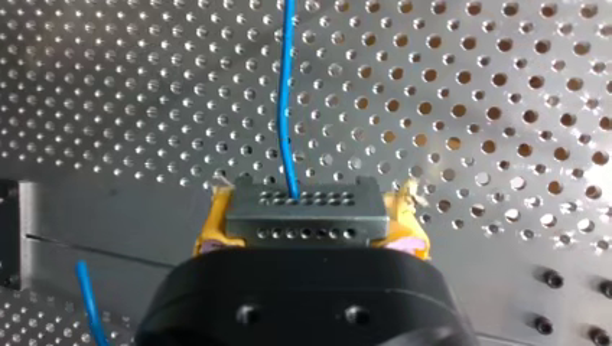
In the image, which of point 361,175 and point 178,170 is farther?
point 178,170

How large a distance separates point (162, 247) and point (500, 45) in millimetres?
280

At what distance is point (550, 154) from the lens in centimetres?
25.5

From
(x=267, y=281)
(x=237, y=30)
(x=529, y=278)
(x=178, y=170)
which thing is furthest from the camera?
(x=178, y=170)

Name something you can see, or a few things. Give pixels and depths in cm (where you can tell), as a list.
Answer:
- blue cable (286, 92)
- connector (302, 209): 11.4 cm
- tabletop (505, 108): 25.9 cm

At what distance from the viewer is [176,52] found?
0.319m

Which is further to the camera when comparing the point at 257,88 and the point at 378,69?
the point at 257,88

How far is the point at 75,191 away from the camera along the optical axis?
1.193ft

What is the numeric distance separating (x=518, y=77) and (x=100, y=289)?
0.355 meters

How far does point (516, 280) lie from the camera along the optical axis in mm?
269

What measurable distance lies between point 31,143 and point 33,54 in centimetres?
7.5

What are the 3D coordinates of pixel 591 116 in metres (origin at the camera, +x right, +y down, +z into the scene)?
(0.162, -0.035, 0.246)

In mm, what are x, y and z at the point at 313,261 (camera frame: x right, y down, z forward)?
(2, 16, 85)

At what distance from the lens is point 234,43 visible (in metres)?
0.305

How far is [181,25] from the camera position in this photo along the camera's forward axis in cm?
31.5

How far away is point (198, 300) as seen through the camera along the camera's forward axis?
2.98 inches

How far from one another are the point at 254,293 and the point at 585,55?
0.251 m

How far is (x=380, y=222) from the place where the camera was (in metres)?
0.111
